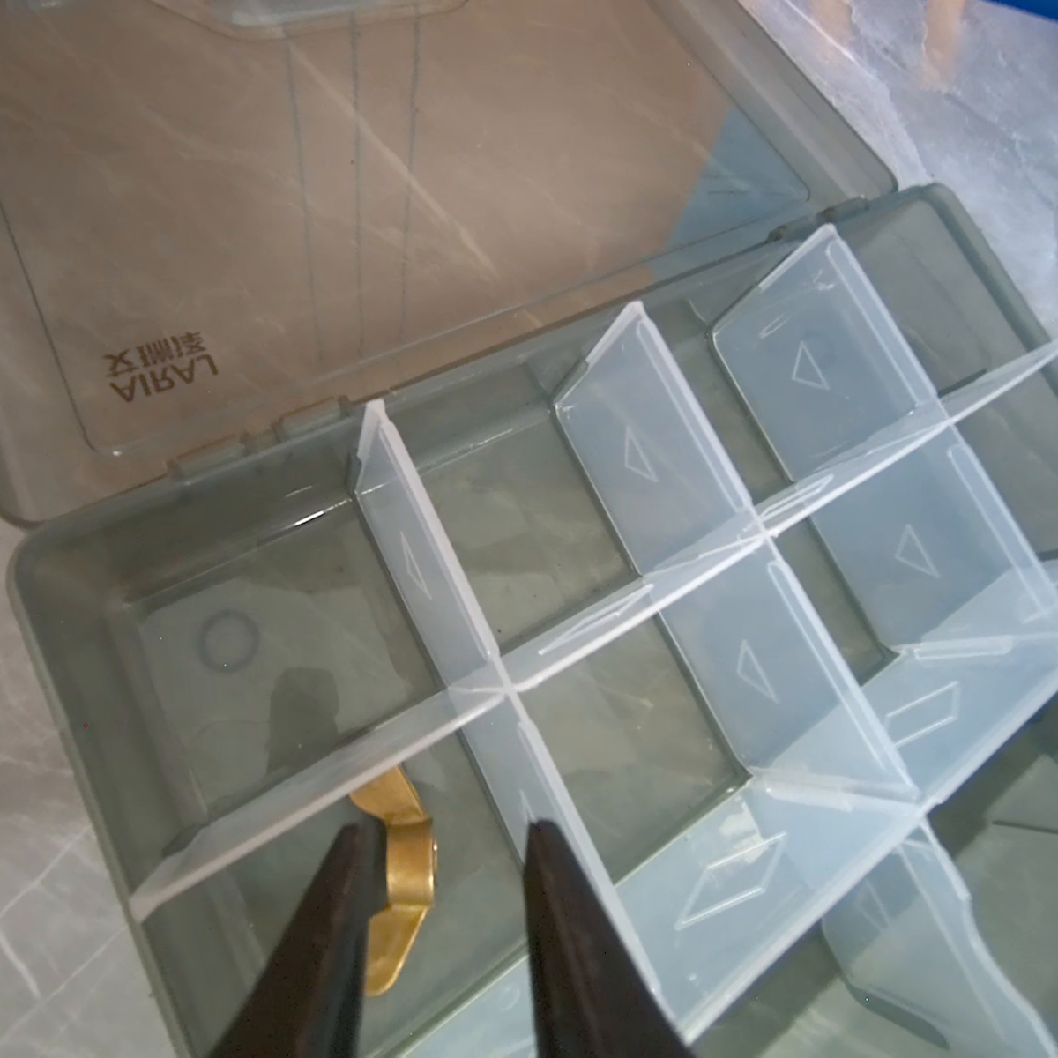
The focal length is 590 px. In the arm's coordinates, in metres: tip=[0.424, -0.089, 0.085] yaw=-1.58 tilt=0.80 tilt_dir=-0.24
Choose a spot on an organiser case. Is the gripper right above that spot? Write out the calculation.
Organiser case: pixel (54, 588)
Going straight down, the gripper lands at: (391, 812)
Offset right in the picture ≈ -0.072 m
Offset up in the picture ≈ 0.043 m
Picture right, in the arm's axes = (cos(yaw), sin(yaw)) = (cos(-1.58), sin(-1.58)) = (-0.009, -1.000)
Picture up, in the arm's axes = (-sin(yaw), cos(yaw)) = (1.000, -0.009)
Move = offset right · picture right + offset up · picture up = -0.072 · (-0.009, -1.000) + 0.043 · (1.000, -0.009) = (0.044, 0.072) m
Target = tip + move = (0.424, -0.089) + (0.044, 0.072) = (0.468, -0.017) m
Distance to move = √(0.044² + 0.072²) = 0.084 m
Lined up (within 0.02 m)? 0.084 ≥ 0.02, so no
